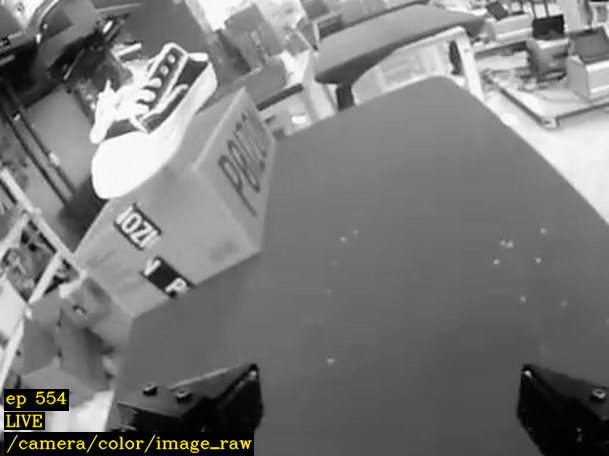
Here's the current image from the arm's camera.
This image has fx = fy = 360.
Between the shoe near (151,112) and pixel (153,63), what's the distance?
0.066 m
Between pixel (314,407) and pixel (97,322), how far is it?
1.649 m
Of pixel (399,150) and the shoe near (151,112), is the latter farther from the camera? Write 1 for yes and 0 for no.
0
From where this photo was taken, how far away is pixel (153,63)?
0.369 m
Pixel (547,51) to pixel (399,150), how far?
1.936 m
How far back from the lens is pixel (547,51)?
1.622 m
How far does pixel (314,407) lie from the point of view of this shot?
0.284 m
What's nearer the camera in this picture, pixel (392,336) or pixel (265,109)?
Pixel (392,336)
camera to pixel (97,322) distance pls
1.521 m
